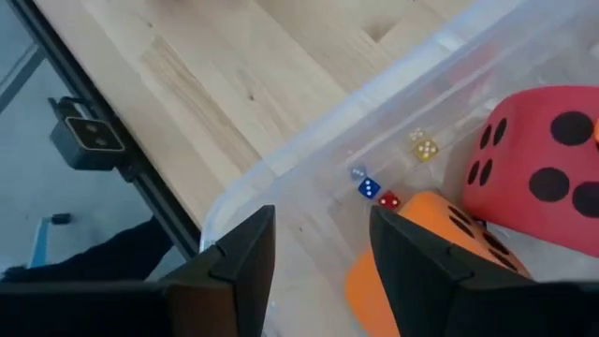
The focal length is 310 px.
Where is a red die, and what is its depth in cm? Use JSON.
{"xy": [531, 186], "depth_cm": 15.1}
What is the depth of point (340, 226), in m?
0.260
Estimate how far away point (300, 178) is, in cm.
27.1
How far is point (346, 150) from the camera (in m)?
0.260
